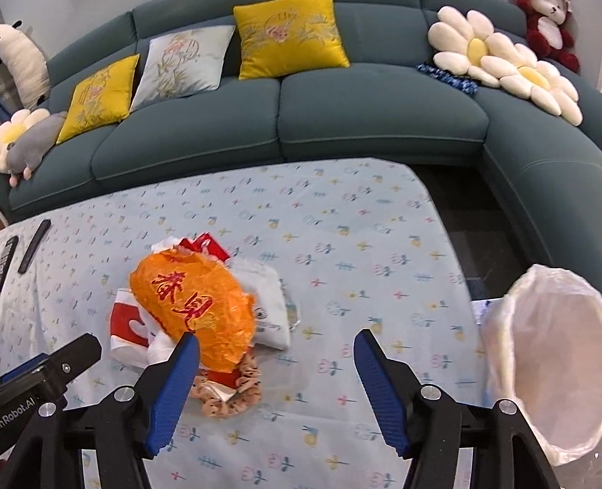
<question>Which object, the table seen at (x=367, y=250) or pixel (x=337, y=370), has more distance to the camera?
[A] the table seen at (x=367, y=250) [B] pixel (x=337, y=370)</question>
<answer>[A]</answer>
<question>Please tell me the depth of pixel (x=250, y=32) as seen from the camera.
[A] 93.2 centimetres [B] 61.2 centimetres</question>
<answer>[A]</answer>
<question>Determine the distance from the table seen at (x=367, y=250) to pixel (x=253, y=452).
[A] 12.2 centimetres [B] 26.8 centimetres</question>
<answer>[B]</answer>
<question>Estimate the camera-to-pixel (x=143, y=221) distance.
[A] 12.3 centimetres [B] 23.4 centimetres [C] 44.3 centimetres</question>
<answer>[C]</answer>
